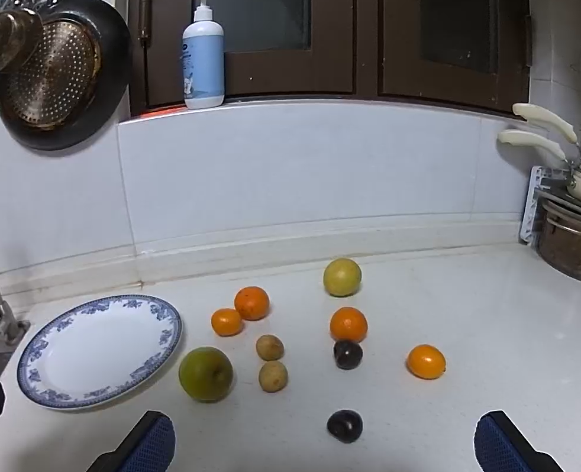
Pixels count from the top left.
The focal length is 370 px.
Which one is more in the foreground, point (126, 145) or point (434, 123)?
Point (126, 145)
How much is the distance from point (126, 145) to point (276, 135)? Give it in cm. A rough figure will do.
Around 22 cm
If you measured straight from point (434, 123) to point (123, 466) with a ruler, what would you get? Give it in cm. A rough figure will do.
Around 61 cm
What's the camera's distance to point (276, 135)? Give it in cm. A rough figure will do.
Around 52 cm
